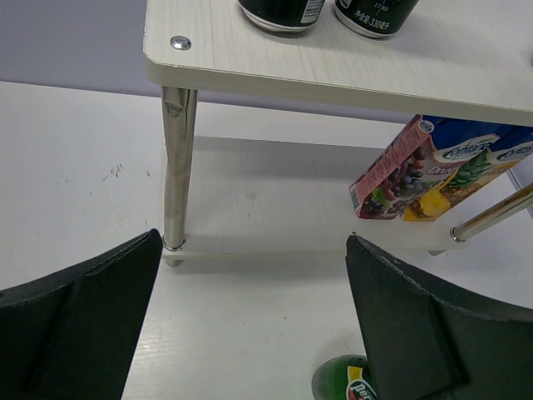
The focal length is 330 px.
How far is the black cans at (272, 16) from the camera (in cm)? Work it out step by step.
Real size ≈ 4.6 cm
Edge pixels: (246, 16), (318, 16)
Size in the image = 318 − 246 = 72 px
Depth = focal length × real size ÷ size in the image = 330 × 4.6 ÷ 72 = 21.1 cm
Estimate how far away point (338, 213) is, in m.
0.507
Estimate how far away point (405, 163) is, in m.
0.406
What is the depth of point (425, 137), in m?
0.372
